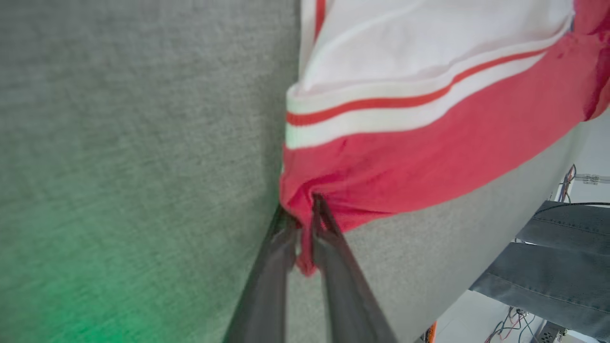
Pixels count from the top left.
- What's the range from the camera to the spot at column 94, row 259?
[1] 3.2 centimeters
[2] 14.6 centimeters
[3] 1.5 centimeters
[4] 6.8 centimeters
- 4
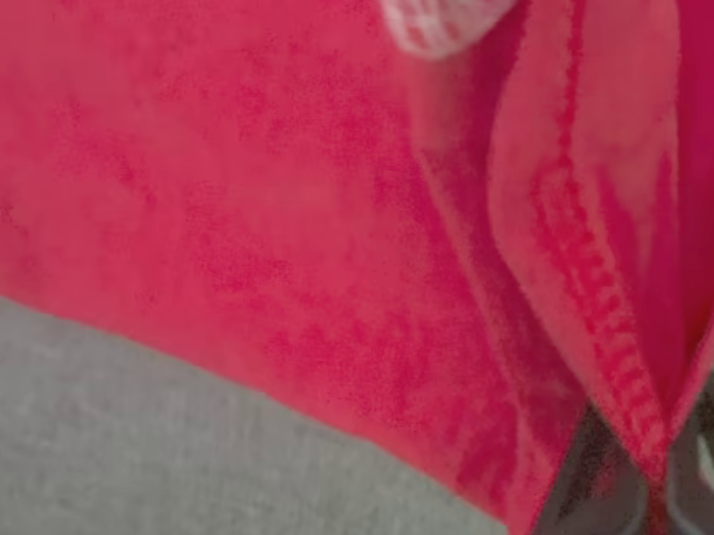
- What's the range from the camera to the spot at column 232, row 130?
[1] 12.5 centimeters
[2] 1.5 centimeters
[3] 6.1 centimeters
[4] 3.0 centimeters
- 1
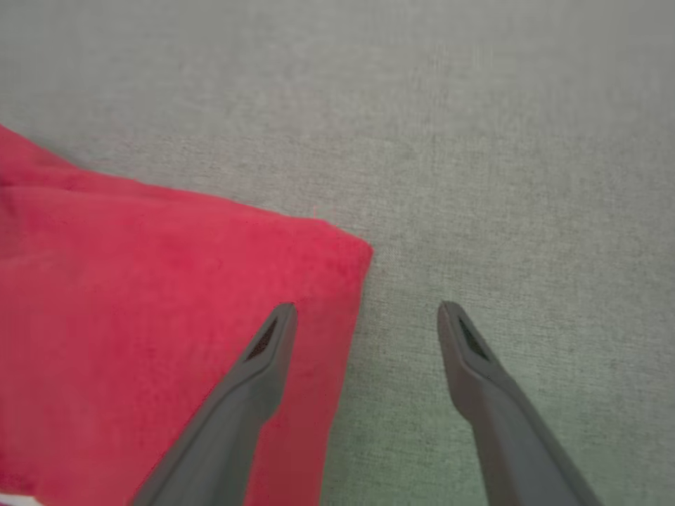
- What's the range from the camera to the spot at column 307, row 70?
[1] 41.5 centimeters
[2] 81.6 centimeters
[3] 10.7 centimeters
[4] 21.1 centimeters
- 4
